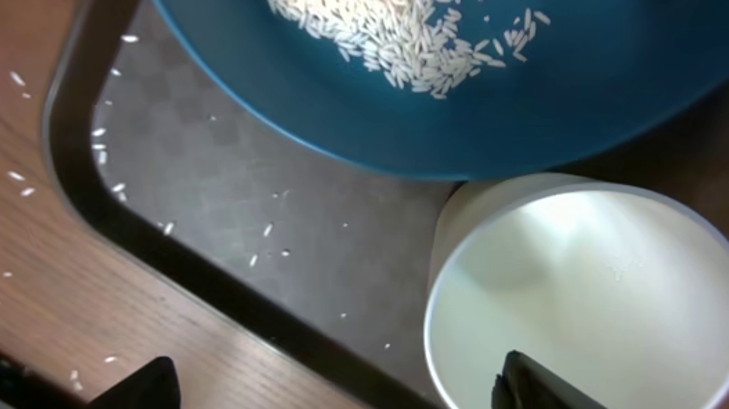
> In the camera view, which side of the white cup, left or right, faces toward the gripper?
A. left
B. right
A
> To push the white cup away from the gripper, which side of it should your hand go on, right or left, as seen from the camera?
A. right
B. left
B
